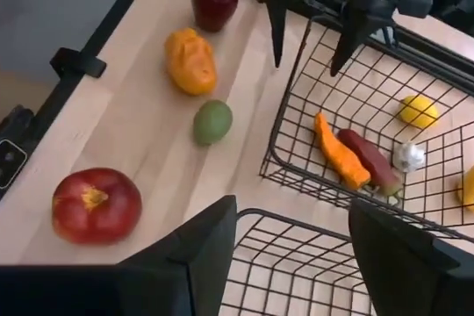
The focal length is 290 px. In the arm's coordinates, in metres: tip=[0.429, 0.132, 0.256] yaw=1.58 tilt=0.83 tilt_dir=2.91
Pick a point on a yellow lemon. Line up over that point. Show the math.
Yellow lemon: pixel (419, 111)
Going straight down, the gripper lands at: (224, 265)
Offset right in the picture ≈ 0.303 m
Offset up in the picture ≈ 0.246 m
Picture right, in the arm's axes = (cos(yaw), sin(yaw)) = (cos(1.58), sin(1.58)) = (-0.009, 1.000)
Picture up, in the arm's axes = (-sin(yaw), cos(yaw)) = (-1.000, -0.009)
Move = offset right × picture right + offset up × picture up = 0.303 × (-0.009, 1.000) + 0.246 × (-1.000, -0.009) = (-0.249, 0.301) m
New position = tip + move = (0.429, 0.132) + (-0.249, 0.301) = (0.180, 0.433) m
Distance to move = √((-0.249)² + 0.301²) = 0.391 m
Already lined up (within 0.02 m)? 0.391 ≥ 0.02, so no
